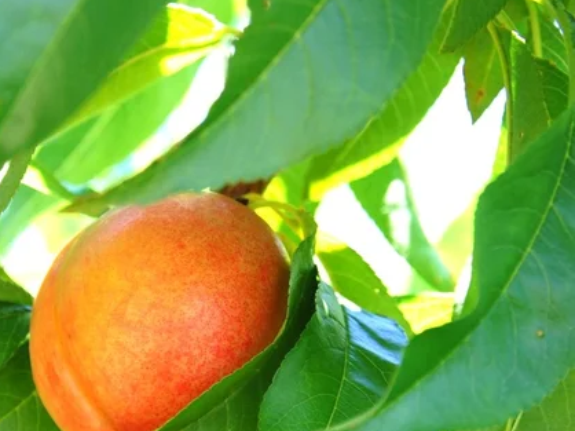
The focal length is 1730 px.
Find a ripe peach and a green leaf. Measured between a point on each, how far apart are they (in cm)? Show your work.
Ripe peach: pixel (154, 314), depth ≈ 42.6 cm
Green leaf: pixel (307, 411), depth ≈ 39.8 cm
Difference across the image ≈ 4.2 cm
Depth difference = 42.6 - 39.8 = 2.8 cm
Total distance = √(difference across the image² + depth difference²) = √(4.2² + 2.8²) = 5.0 cm
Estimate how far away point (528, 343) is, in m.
0.351
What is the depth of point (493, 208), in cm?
35.9
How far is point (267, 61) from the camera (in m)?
0.336
